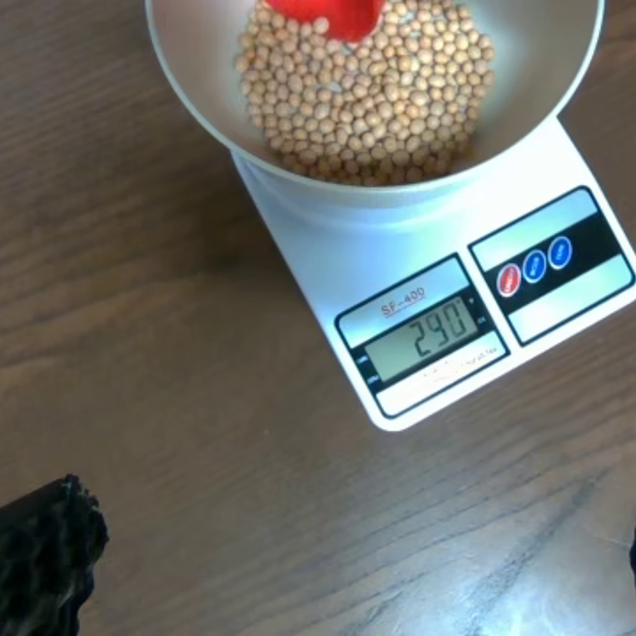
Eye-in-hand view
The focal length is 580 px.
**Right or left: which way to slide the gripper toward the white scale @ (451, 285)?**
Right

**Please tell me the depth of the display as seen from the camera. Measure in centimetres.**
Roughly 27.2 cm

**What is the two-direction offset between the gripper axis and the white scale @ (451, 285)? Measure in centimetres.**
3.7 cm to the right / 3.4 cm down

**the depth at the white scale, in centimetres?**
Roughly 27.3 cm

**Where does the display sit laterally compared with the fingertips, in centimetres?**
3.4 cm to the right

